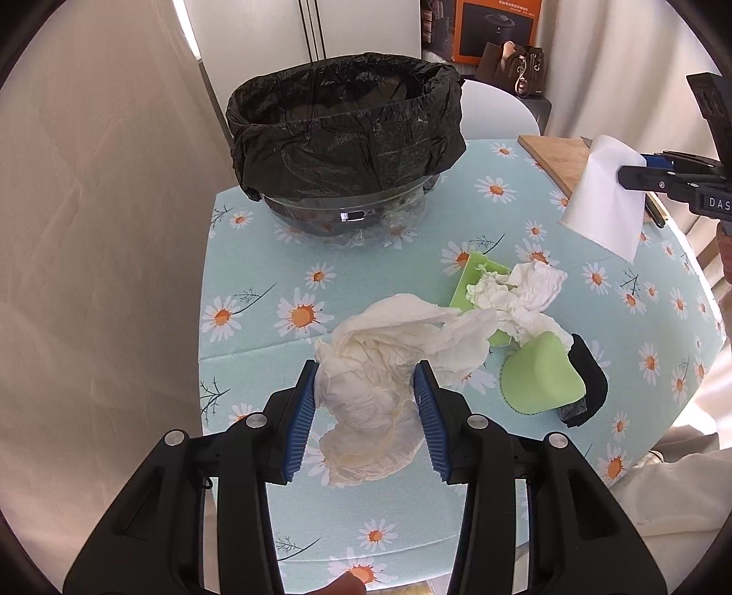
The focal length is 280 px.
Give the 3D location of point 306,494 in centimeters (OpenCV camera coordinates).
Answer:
(-5.7, 18.9, 21.9)

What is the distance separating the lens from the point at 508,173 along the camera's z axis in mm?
402

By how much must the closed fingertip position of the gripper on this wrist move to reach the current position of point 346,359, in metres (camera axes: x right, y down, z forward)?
(-0.007, -0.011, -0.024)

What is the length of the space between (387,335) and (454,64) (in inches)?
52.12

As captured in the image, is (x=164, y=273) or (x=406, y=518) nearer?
(x=406, y=518)

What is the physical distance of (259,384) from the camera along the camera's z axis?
0.901 ft

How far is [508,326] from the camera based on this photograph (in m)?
0.236

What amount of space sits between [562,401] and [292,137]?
0.947ft

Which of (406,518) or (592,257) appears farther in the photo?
(592,257)

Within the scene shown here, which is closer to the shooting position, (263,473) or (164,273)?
(263,473)

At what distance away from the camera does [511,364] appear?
9.51 inches

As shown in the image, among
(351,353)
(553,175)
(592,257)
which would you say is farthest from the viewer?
(553,175)

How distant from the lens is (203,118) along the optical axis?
79.3 centimetres

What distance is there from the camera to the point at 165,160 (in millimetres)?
549

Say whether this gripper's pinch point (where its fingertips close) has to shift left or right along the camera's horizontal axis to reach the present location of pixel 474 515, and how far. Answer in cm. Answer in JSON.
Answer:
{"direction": "right", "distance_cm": 2.4}

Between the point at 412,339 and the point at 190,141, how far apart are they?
980 millimetres

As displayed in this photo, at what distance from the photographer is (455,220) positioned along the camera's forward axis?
35.7 centimetres

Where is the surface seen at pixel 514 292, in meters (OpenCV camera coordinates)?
(0.144, -0.005, 0.245)

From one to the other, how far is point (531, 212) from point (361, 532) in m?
0.461

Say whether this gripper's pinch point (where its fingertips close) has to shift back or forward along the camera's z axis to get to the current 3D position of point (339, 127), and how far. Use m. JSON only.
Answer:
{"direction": "forward", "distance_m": 0.046}

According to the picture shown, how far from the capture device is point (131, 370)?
0.346 metres

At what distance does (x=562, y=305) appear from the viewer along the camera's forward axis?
28.7 cm

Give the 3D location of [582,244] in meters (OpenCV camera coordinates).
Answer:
(0.327, -0.081, 0.327)

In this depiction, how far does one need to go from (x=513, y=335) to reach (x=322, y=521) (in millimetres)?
255

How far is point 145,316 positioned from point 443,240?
1.783 feet

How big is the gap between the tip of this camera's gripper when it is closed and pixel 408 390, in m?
0.030

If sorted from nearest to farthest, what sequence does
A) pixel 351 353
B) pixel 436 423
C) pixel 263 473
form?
pixel 263 473 < pixel 436 423 < pixel 351 353
